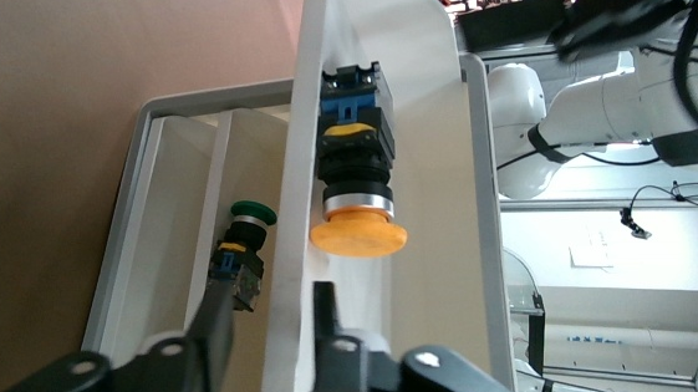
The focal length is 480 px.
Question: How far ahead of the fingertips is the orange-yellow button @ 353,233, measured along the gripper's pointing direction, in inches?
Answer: 0.7 inches

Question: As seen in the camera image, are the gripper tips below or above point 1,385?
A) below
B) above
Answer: B) above

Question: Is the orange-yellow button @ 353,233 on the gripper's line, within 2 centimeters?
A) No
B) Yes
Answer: A) No

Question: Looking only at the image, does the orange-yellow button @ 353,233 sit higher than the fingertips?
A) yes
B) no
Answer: A) yes

